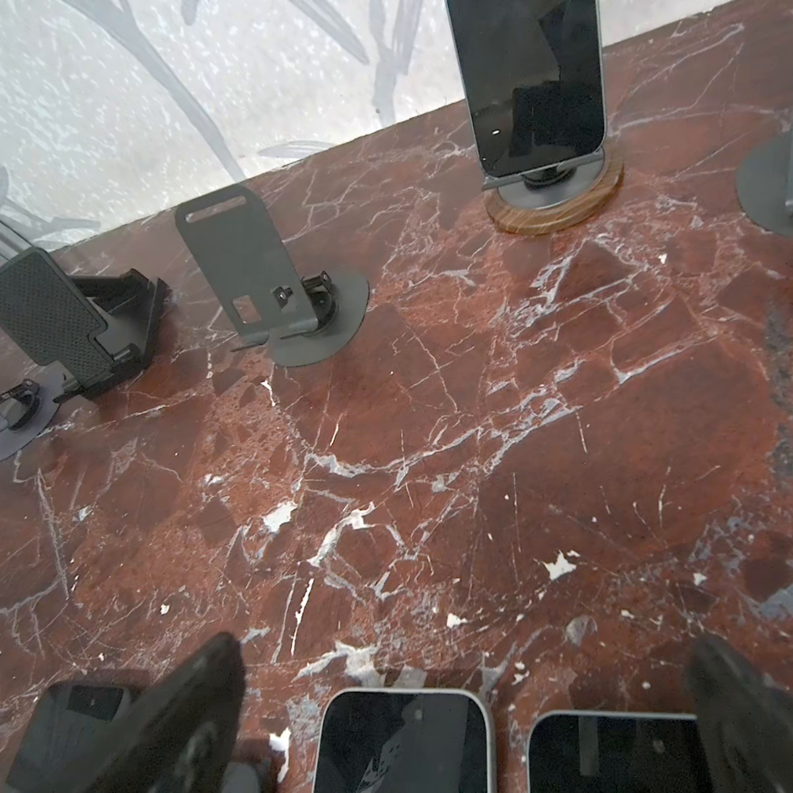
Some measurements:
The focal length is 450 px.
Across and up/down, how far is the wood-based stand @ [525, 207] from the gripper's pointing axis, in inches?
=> 1.9 to the right and 2.4 up
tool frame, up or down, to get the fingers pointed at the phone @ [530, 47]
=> up
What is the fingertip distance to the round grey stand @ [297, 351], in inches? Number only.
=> 10.4
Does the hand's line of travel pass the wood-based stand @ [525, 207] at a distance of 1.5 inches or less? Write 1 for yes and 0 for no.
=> 0
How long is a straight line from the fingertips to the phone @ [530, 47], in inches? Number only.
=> 10.0
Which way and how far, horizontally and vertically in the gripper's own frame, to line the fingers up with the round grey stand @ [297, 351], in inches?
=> 4.4 to the left and 1.1 down
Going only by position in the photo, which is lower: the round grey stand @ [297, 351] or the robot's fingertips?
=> the robot's fingertips
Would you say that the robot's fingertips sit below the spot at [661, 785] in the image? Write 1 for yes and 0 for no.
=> 0
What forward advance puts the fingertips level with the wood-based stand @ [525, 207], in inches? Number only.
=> 10.0
